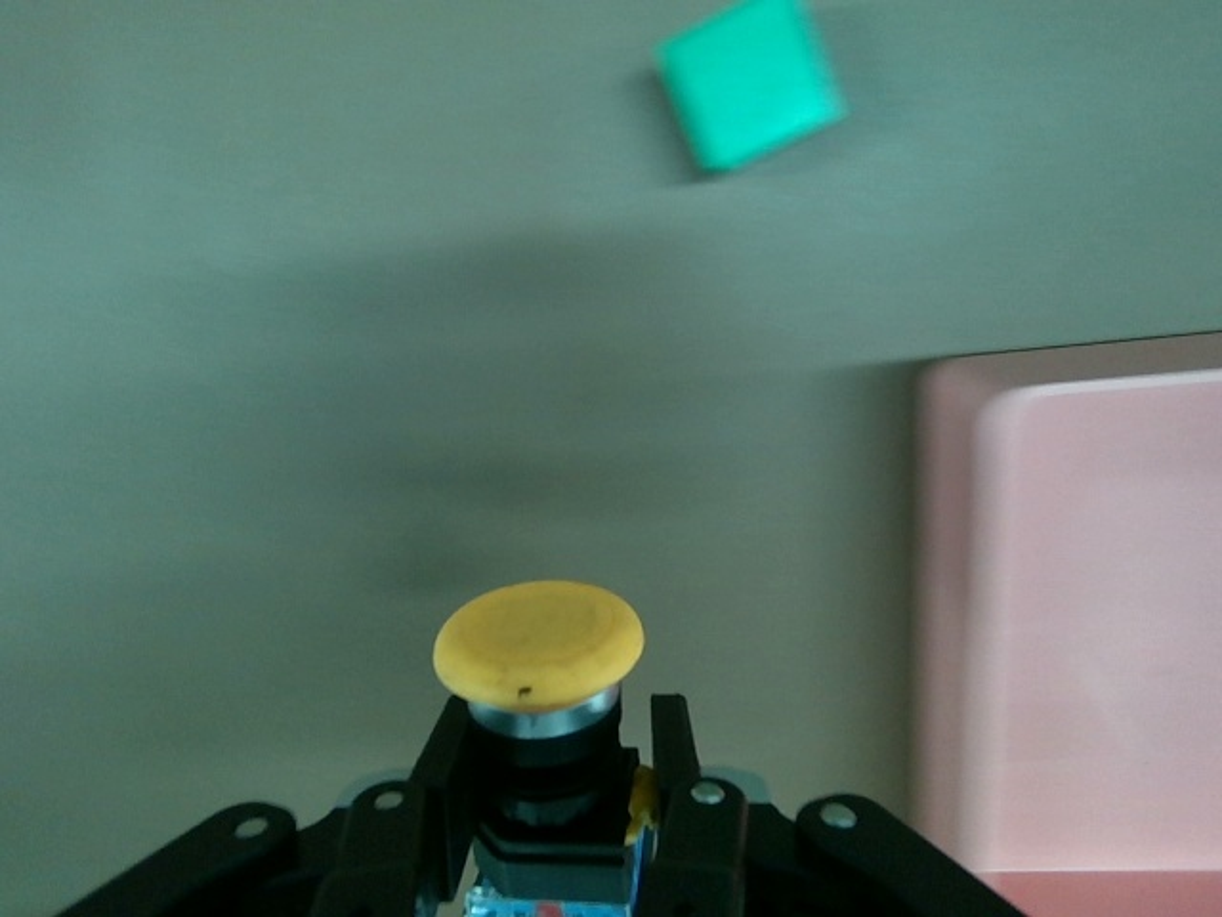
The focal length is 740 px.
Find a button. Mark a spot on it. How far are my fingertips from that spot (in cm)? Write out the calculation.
Where the fingertips would meet: pixel (567, 730), depth ≈ 16.4 cm
Button: pixel (539, 652), depth ≈ 13.9 cm
Ahead = object depth − fingertip depth = 13.9 − 16.4 = -2.5 cm
Right of the fingertips ≈ -0.4 cm
Down from the fingertips ≈ -2.4 cm
Distance = √(ahead² + right² + down²) = √((-2.5)² + (-0.4)² + (-2.4)²) = 3.5 cm
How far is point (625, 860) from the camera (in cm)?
13.7
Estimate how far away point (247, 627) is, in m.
0.419
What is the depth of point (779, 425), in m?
0.357
